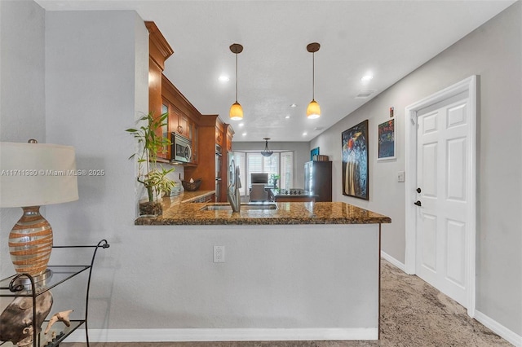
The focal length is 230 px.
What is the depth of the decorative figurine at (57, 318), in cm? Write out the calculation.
Opposite edges: (44, 333), (72, 309)
Physical size ≈ 23.0 cm
Apparent size = √((72 - 44)² + (333 - 309)²) = 37 px
Distance = focal length · physical size / apparent size = 230 · 23.0 / 37 = 143.0 cm
